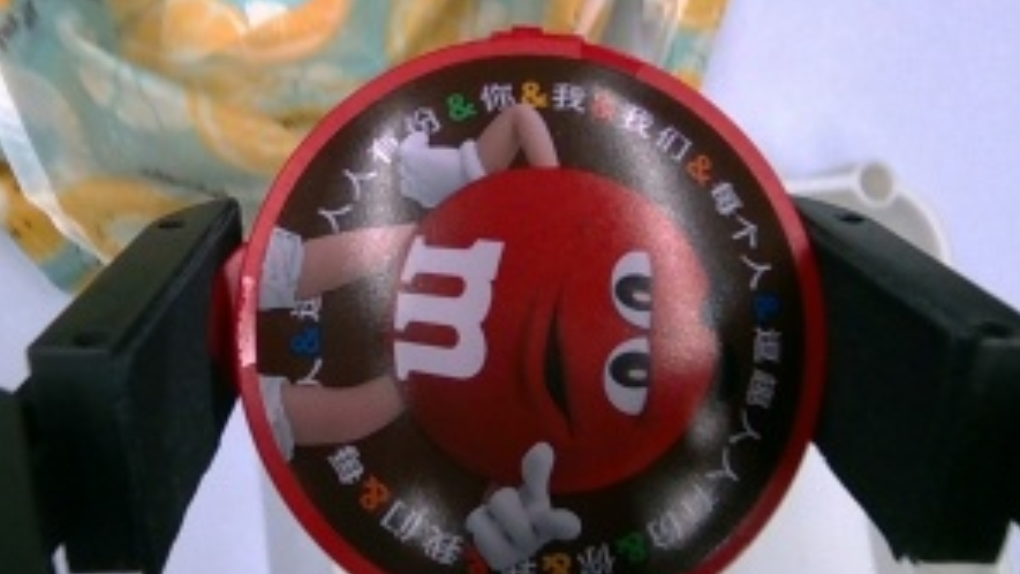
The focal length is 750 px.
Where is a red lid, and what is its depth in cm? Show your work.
Position in the image: (534, 337)
Opposite edges: (240, 316), (821, 316)
Size in pixels = 821 - 240 = 581 px
Physical size: about 6.3 cm
Depth = focal length * physical size / size in pixels = 750 * 6.3 / 581 = 8.1 cm
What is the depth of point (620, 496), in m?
0.080
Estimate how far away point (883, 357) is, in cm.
7.4
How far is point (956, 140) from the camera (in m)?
0.294
